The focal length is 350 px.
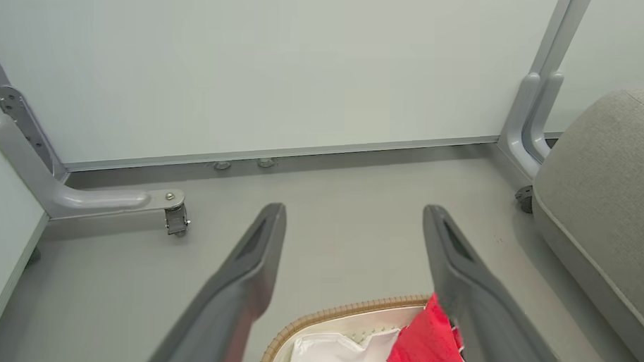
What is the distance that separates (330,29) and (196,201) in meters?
0.417

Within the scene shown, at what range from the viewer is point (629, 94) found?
448 mm

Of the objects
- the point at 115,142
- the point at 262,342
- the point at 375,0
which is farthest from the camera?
the point at 115,142

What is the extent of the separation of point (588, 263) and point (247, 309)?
0.581m

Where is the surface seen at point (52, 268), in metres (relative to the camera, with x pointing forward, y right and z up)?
(0.583, -0.450, -0.147)

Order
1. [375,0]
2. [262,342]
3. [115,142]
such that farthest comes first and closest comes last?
1. [115,142]
2. [375,0]
3. [262,342]

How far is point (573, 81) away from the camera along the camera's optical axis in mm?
730

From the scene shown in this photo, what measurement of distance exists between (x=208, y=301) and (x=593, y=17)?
2.862ft

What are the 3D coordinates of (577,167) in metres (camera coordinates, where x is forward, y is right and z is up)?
(0.487, 0.385, 0.022)

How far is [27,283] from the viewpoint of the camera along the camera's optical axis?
0.561 m

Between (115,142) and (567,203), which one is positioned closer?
(567,203)

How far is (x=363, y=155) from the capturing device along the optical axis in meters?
0.840

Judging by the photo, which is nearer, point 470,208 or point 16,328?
point 16,328

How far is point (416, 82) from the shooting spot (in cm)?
66.8

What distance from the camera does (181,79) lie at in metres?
0.596

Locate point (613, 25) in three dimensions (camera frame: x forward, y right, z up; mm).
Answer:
(655, 597, 321)

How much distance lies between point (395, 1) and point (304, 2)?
0.497 feet

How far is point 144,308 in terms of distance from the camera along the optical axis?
1.749ft

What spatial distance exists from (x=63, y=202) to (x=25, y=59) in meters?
0.223

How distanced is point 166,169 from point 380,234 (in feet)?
1.615

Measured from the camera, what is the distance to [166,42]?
55.4 cm

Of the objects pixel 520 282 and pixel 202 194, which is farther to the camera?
pixel 202 194

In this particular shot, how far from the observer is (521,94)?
27.99 inches
